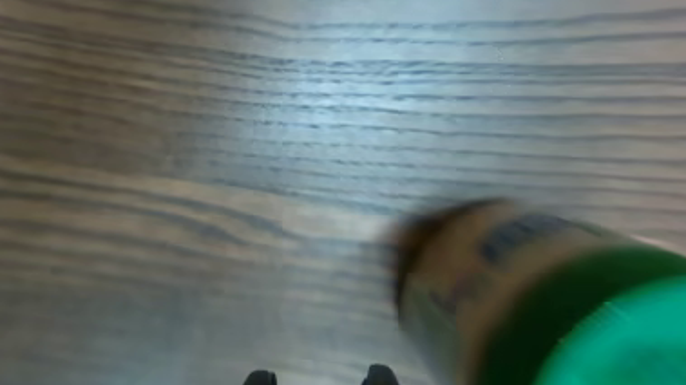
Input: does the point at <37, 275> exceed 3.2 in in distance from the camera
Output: Yes
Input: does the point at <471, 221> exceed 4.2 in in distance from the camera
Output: Yes
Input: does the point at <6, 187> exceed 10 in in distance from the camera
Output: No
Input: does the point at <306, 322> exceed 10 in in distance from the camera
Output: No
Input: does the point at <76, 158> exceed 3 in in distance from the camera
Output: Yes
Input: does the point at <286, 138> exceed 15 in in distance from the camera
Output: No
